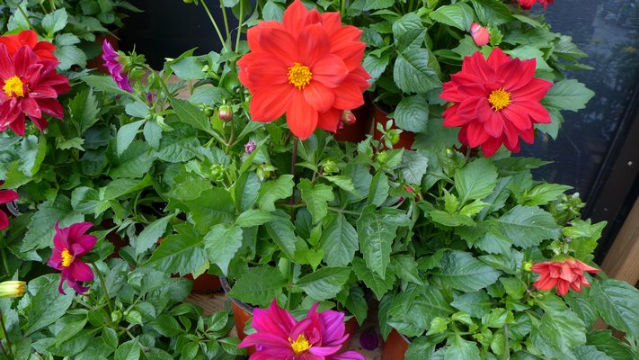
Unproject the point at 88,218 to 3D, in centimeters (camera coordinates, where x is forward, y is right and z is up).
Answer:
(81, -38, -6)

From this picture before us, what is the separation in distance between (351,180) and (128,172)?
36 centimetres

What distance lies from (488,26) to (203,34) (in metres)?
0.90

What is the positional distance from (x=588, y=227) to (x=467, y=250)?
0.53 feet

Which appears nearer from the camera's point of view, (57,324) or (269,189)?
(269,189)

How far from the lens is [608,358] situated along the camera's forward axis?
0.65 meters

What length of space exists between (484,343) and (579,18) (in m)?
0.82

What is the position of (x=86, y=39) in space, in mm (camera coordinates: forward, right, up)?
(1072, -510, 308)

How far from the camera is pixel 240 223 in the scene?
0.55 m

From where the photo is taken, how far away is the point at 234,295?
60cm

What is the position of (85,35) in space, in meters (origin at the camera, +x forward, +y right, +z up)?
(1.08, -0.51, 0.32)

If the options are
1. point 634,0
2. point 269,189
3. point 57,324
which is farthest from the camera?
point 634,0

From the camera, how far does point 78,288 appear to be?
0.62 meters

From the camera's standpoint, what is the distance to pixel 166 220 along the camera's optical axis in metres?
0.69

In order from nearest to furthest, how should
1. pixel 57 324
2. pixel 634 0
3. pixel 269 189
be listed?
pixel 269 189 < pixel 57 324 < pixel 634 0

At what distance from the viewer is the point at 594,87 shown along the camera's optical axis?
114 cm

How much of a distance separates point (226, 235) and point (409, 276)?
0.25 metres

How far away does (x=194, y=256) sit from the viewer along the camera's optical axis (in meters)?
0.59

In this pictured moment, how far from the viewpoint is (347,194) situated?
645mm

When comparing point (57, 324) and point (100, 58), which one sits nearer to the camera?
point (57, 324)

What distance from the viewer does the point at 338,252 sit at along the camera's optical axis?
61 cm

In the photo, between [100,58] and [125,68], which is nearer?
[125,68]

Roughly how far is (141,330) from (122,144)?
0.90 feet
